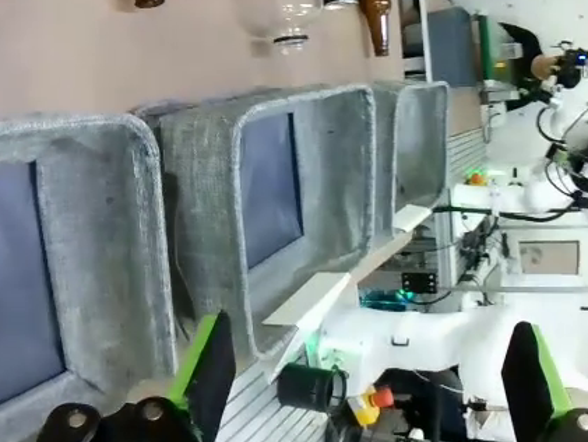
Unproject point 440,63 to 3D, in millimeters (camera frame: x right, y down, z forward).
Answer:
(526, -570, 1721)

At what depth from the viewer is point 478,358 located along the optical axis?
77.8 cm

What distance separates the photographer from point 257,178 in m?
0.564

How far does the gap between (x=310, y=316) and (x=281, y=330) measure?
5.1cm

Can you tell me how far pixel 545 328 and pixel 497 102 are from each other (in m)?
1.425

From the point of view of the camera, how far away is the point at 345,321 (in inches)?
38.40

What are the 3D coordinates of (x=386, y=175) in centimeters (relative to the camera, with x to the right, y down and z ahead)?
(12.6, -6.2, 68.5)

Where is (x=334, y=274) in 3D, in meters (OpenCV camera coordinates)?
(0.047, 0.063, 0.589)

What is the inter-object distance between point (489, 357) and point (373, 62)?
545 millimetres

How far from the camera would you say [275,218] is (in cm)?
60.2

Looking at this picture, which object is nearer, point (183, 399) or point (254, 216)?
point (183, 399)

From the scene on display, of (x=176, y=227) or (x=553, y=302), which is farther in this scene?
(x=553, y=302)

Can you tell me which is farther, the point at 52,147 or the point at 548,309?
the point at 548,309

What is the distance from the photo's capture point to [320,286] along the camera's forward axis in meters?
0.567

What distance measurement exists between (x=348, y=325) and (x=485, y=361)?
28.6 cm

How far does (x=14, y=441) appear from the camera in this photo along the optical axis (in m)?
0.302

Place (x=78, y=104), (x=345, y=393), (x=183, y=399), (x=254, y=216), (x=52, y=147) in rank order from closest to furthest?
(x=183, y=399), (x=52, y=147), (x=78, y=104), (x=254, y=216), (x=345, y=393)

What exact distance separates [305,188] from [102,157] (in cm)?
34.4

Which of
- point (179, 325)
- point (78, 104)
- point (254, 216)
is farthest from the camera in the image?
point (254, 216)

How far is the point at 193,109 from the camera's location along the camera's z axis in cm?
39.8

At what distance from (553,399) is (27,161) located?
1.130ft

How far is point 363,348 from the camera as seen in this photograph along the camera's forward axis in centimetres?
93.0

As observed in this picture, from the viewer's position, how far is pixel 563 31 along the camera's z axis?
2.887 metres
